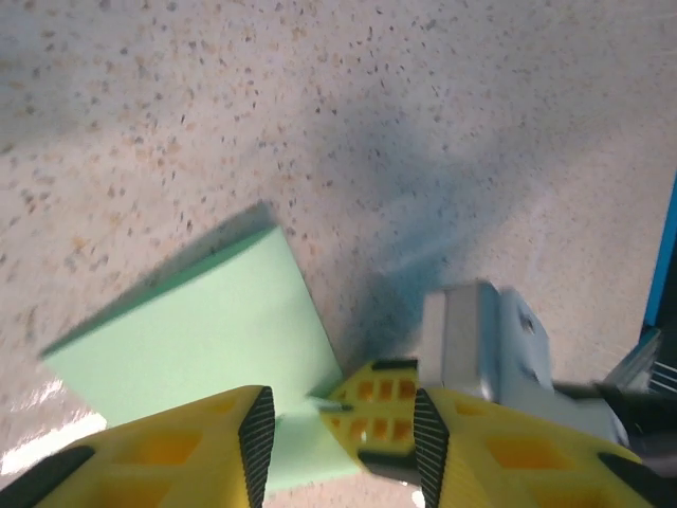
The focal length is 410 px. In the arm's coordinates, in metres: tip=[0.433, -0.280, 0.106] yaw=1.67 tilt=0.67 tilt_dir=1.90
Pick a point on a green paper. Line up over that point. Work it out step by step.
Green paper: at (234, 322)
Spot straight below the gripper: (205, 283)
Error right in the image ≈ 0.009 m
Error up in the image ≈ -0.019 m
Image right, in the arm's axes = (cos(yaw), sin(yaw)) = (cos(1.67), sin(1.67)) = (-0.099, 0.995)
Image up, in the arm's axes = (-sin(yaw), cos(yaw)) = (-0.995, -0.099)
Move = error right * image right + error up * image up = 0.009 * (-0.099, 0.995) + (-0.019) * (-0.995, -0.099) = (0.018, 0.011) m
Goal = tip + move = (0.433, -0.280) + (0.018, 0.011) = (0.451, -0.269) m
Length of the move = sqrt(0.018^2 + 0.011^2) = 0.021 m
Lined up before the move (within 0.02 m)? 0.021 >= 0.02, so no
